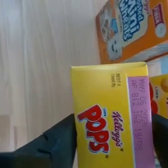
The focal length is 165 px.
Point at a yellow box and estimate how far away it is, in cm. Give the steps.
Pixel: (110, 127)
Edges: (76, 127), (151, 121)
Span in the image = √((151 − 76)² + (127 − 121)²) = 75 px
Physical span ≈ 4.0 cm
Distance from the camera = focal length × physical span ÷ span in the image = 165 × 4.0 ÷ 75 = 8.8 cm
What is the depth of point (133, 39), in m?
0.147
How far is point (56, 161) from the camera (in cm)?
6.4
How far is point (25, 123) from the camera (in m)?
0.314
